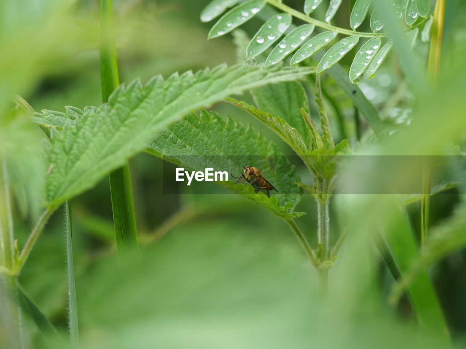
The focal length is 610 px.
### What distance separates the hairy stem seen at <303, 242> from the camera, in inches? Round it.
Approximately 5 in.

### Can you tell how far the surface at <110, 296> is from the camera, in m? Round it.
Approximately 0.10 m.

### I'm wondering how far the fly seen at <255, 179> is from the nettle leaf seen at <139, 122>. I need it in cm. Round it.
Approximately 4 cm.

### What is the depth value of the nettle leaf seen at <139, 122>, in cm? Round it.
Approximately 12 cm.

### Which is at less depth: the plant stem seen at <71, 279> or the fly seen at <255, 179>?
The plant stem.

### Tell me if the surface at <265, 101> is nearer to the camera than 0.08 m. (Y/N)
N.

